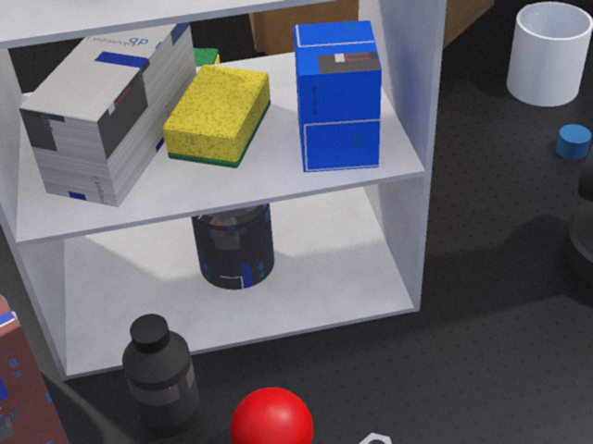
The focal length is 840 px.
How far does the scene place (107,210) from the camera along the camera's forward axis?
2.197 ft

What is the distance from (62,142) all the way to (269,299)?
0.272m

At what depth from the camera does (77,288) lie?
0.843m

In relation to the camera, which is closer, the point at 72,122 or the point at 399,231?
the point at 72,122

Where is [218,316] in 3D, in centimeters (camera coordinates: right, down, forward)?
(-7.5, 9.1, 80.7)

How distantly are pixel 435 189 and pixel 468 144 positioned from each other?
9.0cm

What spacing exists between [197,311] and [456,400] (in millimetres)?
257

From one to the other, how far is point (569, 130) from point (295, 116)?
0.378m

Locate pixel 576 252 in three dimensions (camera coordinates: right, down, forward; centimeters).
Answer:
(27.2, 3.0, 82.0)

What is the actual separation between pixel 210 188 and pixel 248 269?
14.7 centimetres

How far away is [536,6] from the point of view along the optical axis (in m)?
1.036

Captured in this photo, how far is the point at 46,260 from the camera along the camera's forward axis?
0.768 m

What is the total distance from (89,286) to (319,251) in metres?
0.234

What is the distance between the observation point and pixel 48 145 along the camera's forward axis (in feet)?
2.123

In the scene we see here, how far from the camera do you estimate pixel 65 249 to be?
884 mm

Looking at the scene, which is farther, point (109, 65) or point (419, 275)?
point (419, 275)

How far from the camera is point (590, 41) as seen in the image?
3.749ft

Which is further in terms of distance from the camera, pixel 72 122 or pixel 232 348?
pixel 232 348

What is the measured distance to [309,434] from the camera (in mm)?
667

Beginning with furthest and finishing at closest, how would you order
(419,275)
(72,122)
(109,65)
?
(419,275) > (109,65) > (72,122)

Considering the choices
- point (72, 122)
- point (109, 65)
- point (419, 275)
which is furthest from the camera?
point (419, 275)

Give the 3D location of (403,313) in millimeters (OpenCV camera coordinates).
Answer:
(102, 87, 807)

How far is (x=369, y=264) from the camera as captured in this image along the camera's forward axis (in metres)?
0.850
